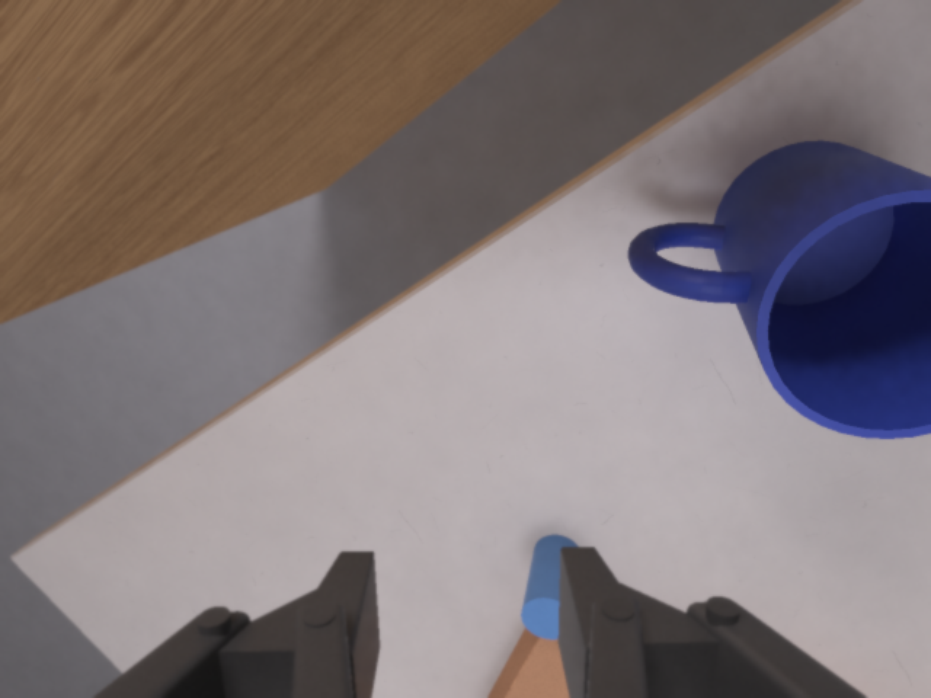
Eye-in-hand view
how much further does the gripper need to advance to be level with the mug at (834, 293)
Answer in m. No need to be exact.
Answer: approx. 0.18 m
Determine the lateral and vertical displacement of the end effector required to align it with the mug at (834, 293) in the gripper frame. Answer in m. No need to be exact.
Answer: right 0.16 m; up 0.02 m
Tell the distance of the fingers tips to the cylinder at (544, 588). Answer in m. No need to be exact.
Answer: approx. 0.24 m
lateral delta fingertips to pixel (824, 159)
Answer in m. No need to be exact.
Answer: right 0.12 m
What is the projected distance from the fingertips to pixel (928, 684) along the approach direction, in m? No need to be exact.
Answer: approx. 0.19 m
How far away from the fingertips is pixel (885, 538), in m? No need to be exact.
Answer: approx. 0.30 m
